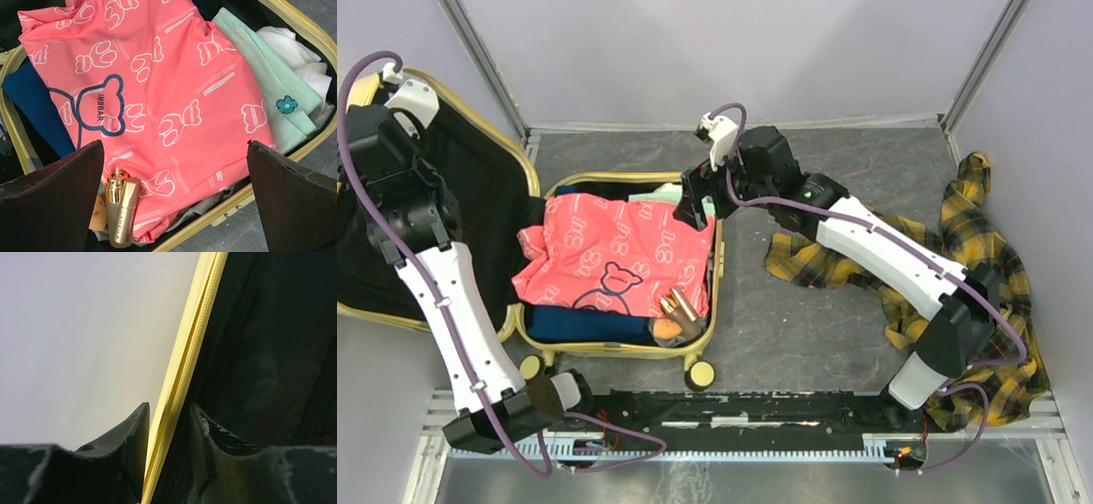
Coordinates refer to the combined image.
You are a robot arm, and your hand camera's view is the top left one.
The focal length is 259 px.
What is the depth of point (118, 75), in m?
0.360
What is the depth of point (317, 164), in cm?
36.5
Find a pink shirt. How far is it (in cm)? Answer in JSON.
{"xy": [165, 68], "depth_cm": 32.2}
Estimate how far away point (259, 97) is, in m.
0.279
